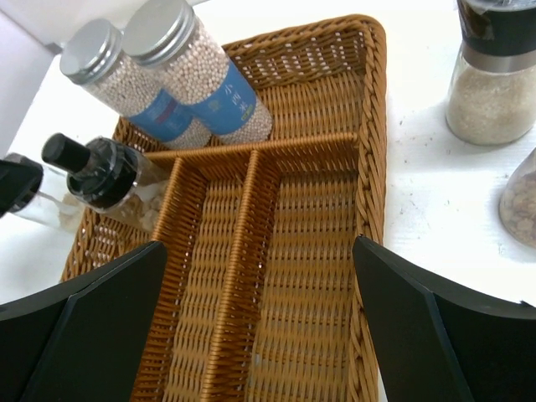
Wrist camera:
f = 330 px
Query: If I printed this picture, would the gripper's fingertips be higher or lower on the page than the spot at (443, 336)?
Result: Higher.
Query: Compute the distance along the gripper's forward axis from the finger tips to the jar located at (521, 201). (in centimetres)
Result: 4.9 centimetres.
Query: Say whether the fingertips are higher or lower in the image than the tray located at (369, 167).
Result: Lower.
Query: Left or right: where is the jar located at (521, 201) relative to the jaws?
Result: Right.
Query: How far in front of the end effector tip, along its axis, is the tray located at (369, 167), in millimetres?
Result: 84 millimetres.
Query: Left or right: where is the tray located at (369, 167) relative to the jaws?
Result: Right.
